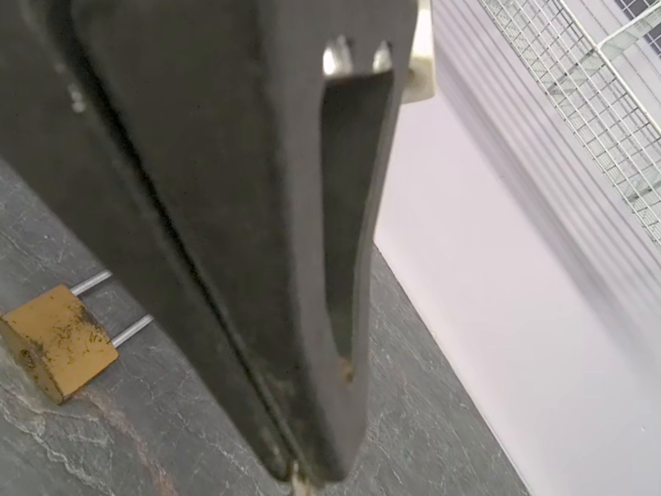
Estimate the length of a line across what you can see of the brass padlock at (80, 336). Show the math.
Physical size ≈ 5.6 cm
Edge pixels: (44, 293), (106, 368)
Apparent size = √((106 − 44)² + (368 − 293)²) = 97 px
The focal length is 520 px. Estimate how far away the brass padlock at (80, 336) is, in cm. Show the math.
Distance from the camera = focal length × physical size / apparent size = 520 × 5.6 / 97 = 30.0 cm
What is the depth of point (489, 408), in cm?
63.5
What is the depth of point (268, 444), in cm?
8.4
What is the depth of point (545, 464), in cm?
61.8
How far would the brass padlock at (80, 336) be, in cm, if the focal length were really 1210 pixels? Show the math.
Distance from the camera = focal length × physical size / apparent size = 1210 × 5.6 / 97 = 69.9 cm
